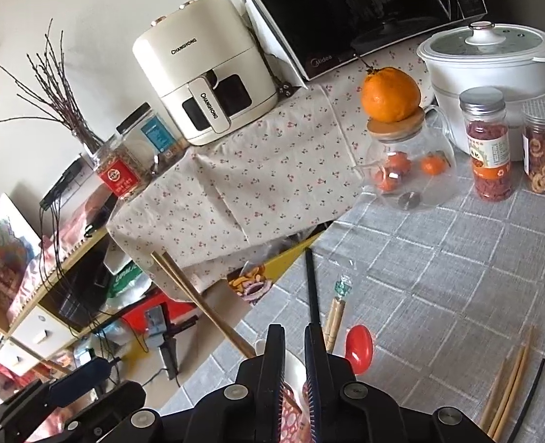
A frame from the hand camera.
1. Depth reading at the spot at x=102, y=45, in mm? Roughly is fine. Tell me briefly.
Roughly 668 mm from the viewpoint.
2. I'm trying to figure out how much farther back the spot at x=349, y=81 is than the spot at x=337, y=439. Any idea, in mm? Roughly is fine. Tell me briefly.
Roughly 483 mm.
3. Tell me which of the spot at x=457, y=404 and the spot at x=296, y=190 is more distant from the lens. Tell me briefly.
Probably the spot at x=296, y=190.
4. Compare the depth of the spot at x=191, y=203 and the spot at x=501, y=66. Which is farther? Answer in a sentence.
I'd go with the spot at x=191, y=203.
